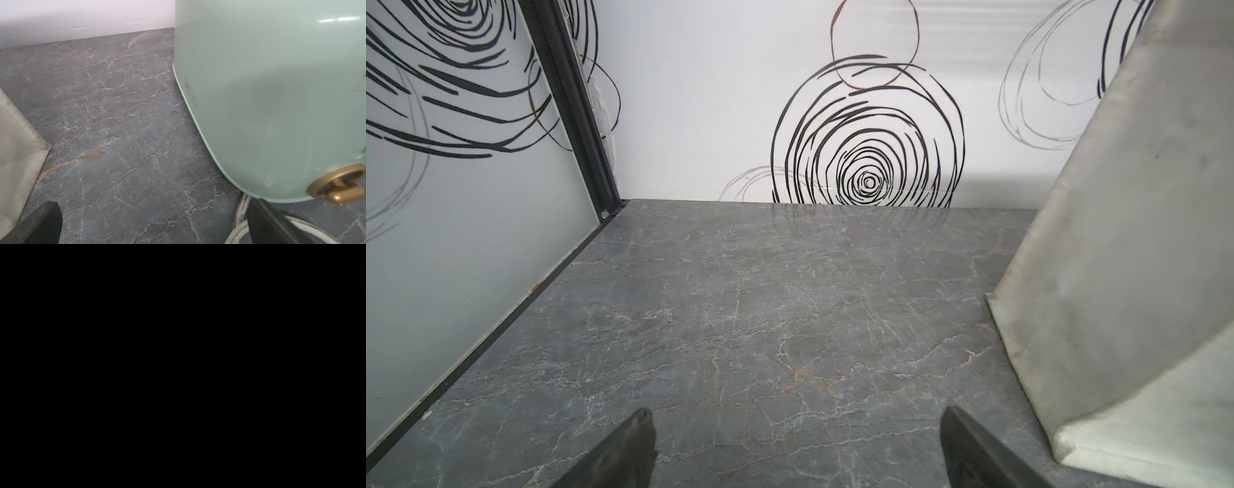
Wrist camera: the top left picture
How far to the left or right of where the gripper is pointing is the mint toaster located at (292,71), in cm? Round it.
Best guess: 7 cm right.
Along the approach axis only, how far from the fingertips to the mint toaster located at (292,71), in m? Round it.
Still 0.04 m.
